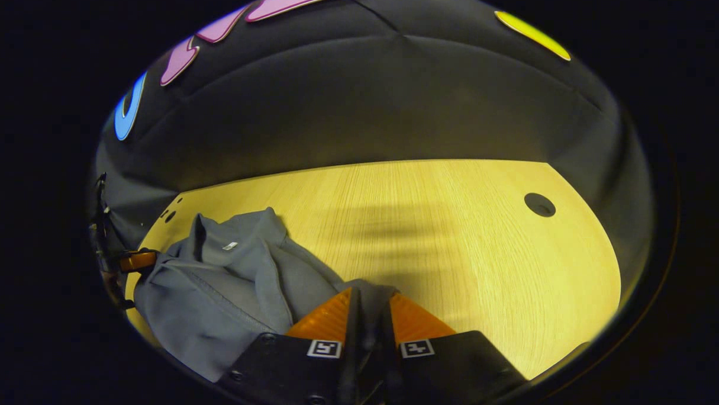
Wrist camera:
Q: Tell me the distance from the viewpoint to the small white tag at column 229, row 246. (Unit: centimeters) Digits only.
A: 21.7
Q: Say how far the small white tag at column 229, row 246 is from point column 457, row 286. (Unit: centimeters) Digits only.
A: 28.3
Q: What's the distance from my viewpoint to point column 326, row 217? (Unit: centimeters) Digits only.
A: 24.3
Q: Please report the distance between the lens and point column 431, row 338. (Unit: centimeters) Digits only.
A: 6.3
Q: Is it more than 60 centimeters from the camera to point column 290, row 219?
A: no
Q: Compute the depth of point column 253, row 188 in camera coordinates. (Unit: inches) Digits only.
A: 13.6
